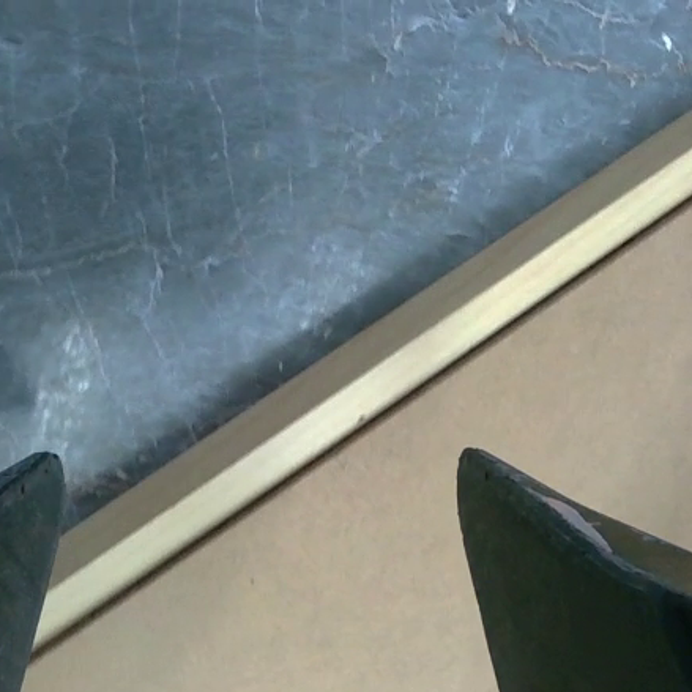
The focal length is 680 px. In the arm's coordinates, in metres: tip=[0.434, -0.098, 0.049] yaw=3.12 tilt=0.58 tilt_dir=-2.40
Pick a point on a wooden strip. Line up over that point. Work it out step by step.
Wooden strip: pixel (281, 434)
Where the gripper would land: (199, 394)
Offset right in the picture ≈ 0.018 m
Offset up in the picture ≈ -0.011 m
Picture right, in the arm's axes = (cos(yaw), sin(yaw)) = (cos(3.12), sin(3.12)) = (-1.000, 0.022)
Picture up, in the arm's axes = (-sin(yaw), cos(yaw)) = (-0.022, -1.000)
Move = offset right · picture right + offset up · picture up = 0.018 · (-1.000, 0.022) + (-0.011) · (-0.022, -1.000) = (-0.018, 0.011) m
New position = tip + move = (0.434, -0.098) + (-0.018, 0.011) = (0.416, -0.087) m
Length of the move = √((-0.018)² + 0.011²) = 0.021 m
Lined up already (within 0.02 m)? 0.021 ≥ 0.02, so no
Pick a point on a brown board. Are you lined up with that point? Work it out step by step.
Brown board: pixel (295, 645)
Where the gripper would land: (199, 394)
Offset right in the picture ≈ 0.029 m
Offset up in the picture ≈ -0.105 m
Picture right, in the arm's axes = (cos(yaw), sin(yaw)) = (cos(3.12), sin(3.12)) = (-1.000, 0.022)
Picture up, in the arm's axes = (-sin(yaw), cos(yaw)) = (-0.022, -1.000)
Move = offset right · picture right + offset up · picture up = 0.029 · (-1.000, 0.022) + (-0.105) · (-0.022, -1.000) = (-0.027, 0.106) m
New position = tip + move = (0.434, -0.098) + (-0.027, 0.106) = (0.407, 0.008) m
Length of the move = √((-0.027)² + 0.106²) = 0.109 m
Lined up (within 0.02 m)? 0.109 ≥ 0.02, so no
